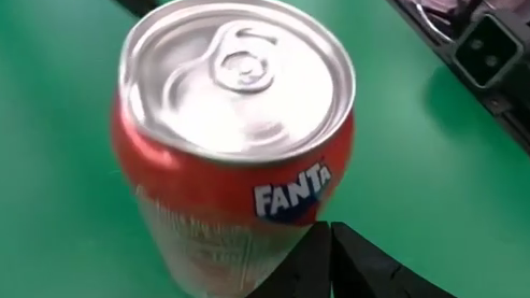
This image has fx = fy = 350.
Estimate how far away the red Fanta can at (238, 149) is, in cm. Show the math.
True size ≈ 6.1 cm
Endpoints: (112, 131), (346, 166)
Size in the image = √((346 − 112)² + (166 − 131)²) = 237 px
Distance from the camera = focal length × true size / size in the image = 350 × 6.1 / 237 = 9.0 cm
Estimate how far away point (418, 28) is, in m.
0.313
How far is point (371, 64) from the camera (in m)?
0.277
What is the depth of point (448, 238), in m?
0.203
